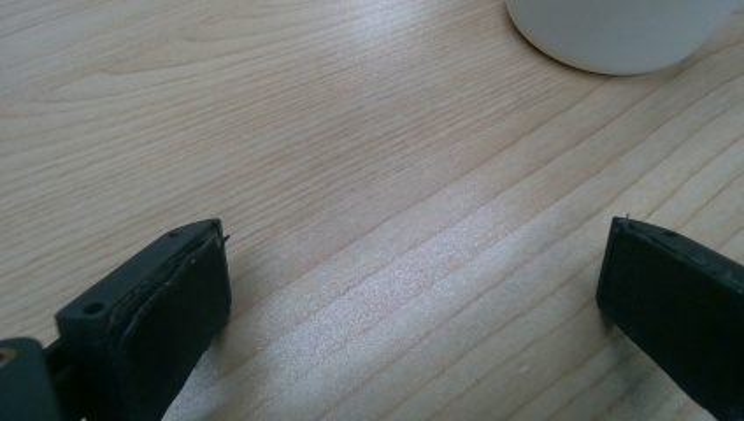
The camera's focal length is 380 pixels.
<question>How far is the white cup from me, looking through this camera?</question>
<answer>About 125 mm.</answer>
